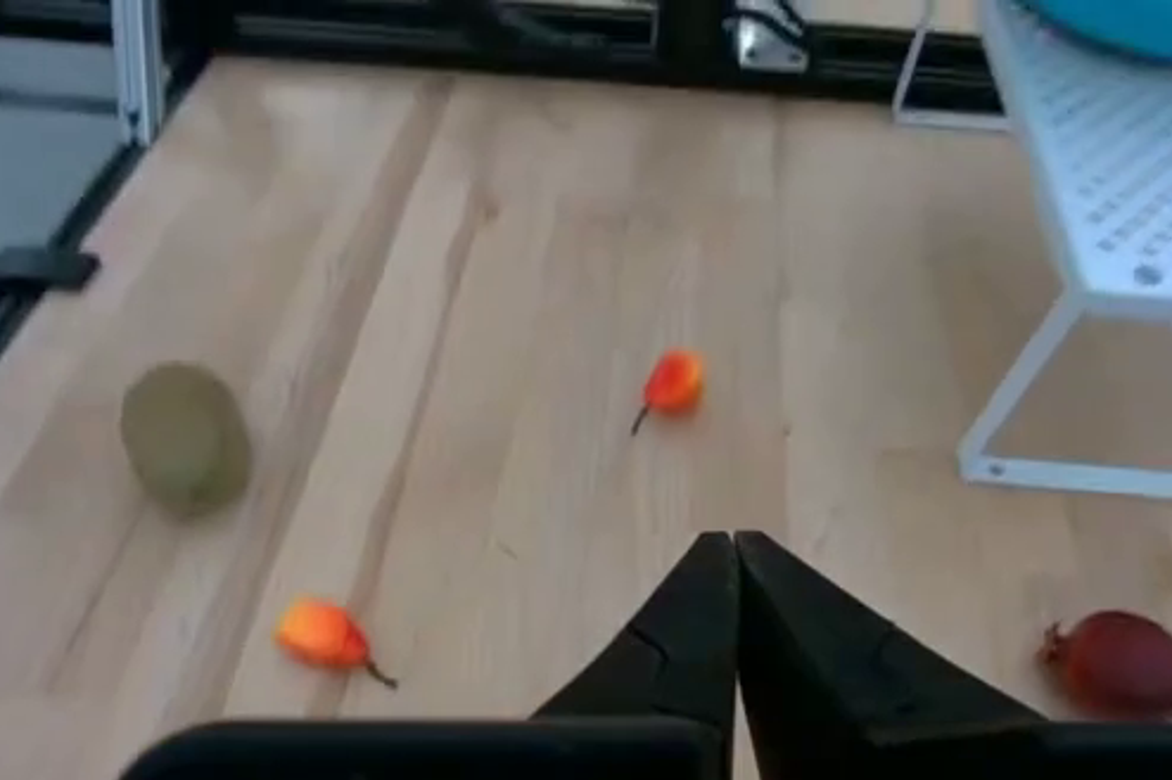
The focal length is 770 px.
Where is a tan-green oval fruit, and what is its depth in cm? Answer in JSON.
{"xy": [183, 418], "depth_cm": 33.7}
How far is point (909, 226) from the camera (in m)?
0.492
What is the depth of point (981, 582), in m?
0.357
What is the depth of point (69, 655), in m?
0.320
